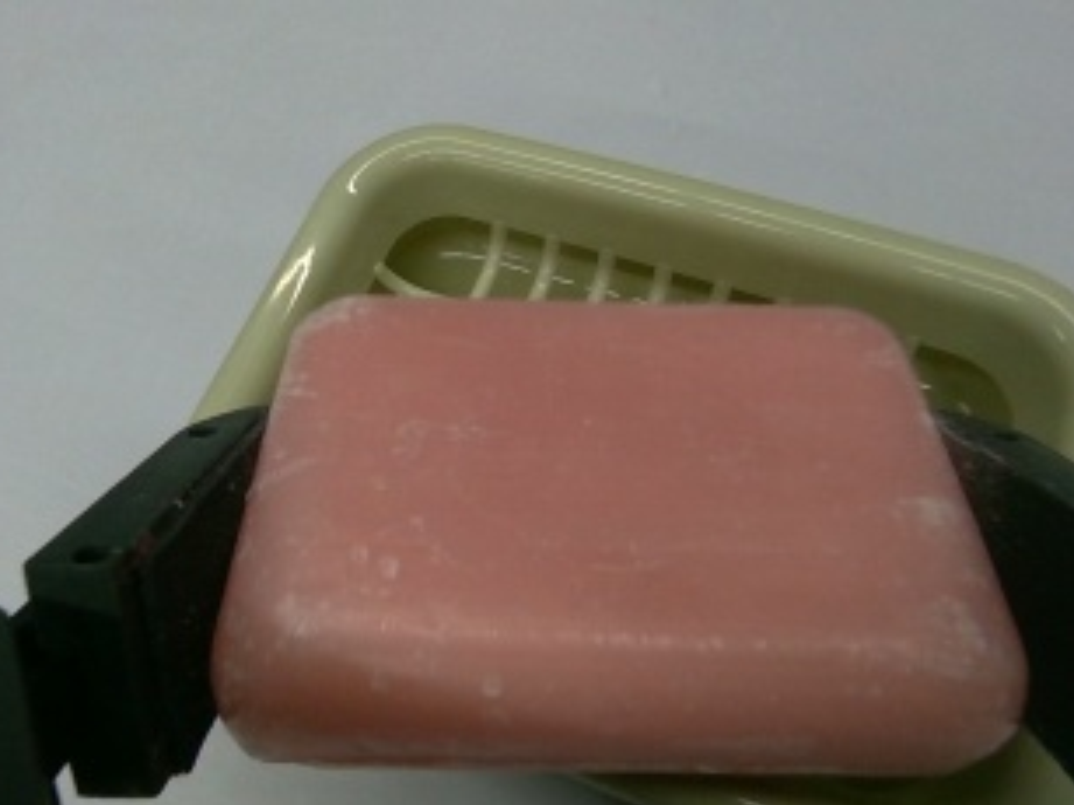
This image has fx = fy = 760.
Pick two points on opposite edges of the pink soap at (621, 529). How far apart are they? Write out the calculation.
Physical size ≈ 4.7 cm
Edges: (617, 769), (626, 307)
Size in pixels = sqrt((626 - 617)^2 + (769 - 307)^2) = 462 px
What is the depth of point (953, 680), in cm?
6.4
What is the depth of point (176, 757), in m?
0.070
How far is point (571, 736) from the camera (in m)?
0.064
